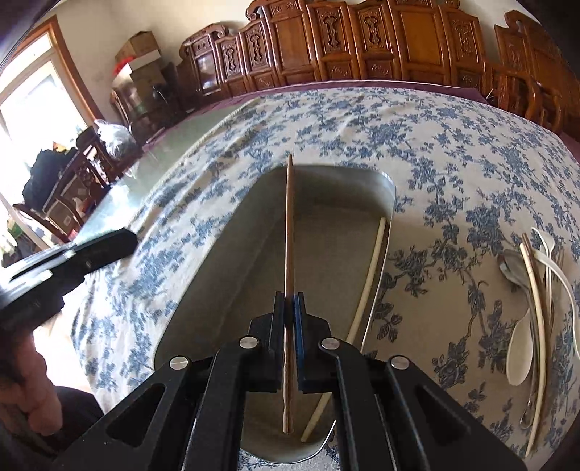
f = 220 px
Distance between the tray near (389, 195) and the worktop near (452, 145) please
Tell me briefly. Close to 211 mm.
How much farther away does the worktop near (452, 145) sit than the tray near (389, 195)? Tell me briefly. That's about 79 mm.
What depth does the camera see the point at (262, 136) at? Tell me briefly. The camera is 389 mm from the point at (262, 136).
